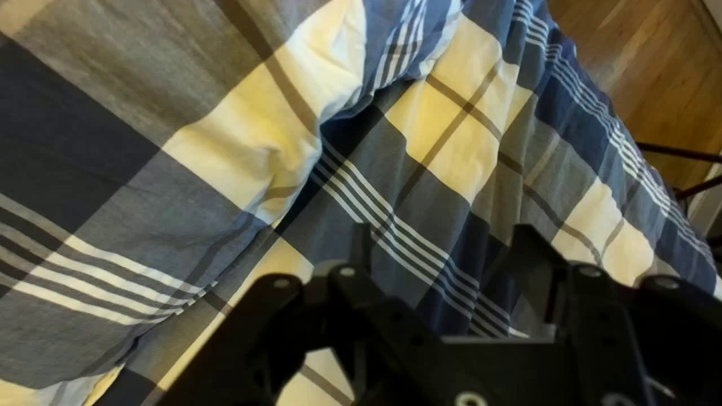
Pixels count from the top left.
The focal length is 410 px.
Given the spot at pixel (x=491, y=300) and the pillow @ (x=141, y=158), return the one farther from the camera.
spot at pixel (x=491, y=300)
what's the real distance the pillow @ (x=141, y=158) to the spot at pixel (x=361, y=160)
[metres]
0.24
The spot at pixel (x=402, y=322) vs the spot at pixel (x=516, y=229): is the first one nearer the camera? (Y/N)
Y
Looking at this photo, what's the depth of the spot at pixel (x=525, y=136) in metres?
0.47
